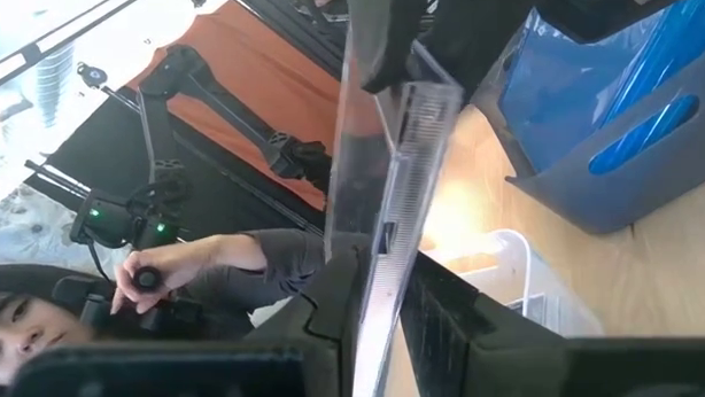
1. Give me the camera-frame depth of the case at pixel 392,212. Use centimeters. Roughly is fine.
approx. 7 cm
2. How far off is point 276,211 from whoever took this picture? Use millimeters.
approx. 1907 mm
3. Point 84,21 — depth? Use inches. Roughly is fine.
approx. 75 in
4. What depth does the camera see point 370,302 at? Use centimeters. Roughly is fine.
approx. 8 cm
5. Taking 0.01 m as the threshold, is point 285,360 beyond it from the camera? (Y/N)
Y
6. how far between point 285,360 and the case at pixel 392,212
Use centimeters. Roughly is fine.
approx. 4 cm
